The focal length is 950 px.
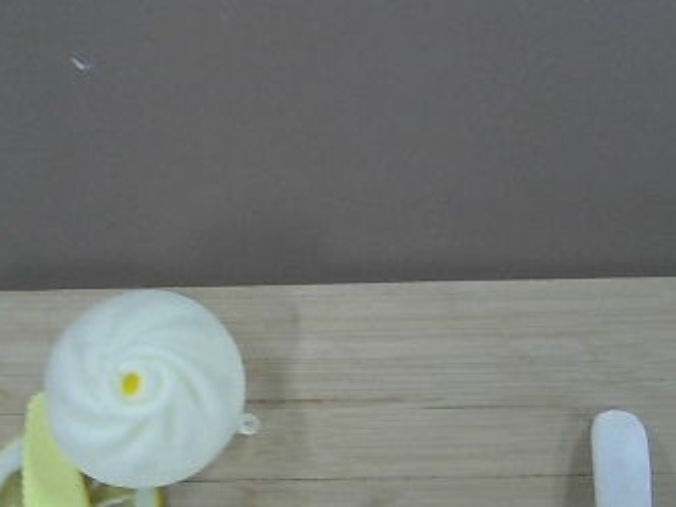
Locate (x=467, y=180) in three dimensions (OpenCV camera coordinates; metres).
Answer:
(0.045, -0.025, 0.328)

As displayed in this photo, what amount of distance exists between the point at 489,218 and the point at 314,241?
61mm

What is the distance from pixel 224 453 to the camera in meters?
0.302

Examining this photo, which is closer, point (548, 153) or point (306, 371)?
point (306, 371)

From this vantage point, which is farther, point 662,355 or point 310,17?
point 310,17

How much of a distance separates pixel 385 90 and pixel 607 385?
0.417 feet

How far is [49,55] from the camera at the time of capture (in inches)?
13.53

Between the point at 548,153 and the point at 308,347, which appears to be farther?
the point at 548,153

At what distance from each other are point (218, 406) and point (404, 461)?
0.209 ft

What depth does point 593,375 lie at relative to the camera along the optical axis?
0.301m

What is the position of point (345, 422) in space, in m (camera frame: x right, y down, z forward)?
(0.002, 0.054, 0.302)

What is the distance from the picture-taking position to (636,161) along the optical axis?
12.85 inches

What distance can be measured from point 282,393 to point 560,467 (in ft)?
0.304

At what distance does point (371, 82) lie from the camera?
336mm

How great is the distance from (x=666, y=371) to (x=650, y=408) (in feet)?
0.043

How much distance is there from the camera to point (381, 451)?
300mm

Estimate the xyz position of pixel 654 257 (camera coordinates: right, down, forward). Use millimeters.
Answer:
(109, 1, 320)

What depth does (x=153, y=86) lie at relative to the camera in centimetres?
34.0

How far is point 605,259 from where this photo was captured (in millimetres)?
321

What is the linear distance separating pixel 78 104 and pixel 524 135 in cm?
15.5

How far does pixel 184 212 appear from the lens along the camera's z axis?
33.1cm
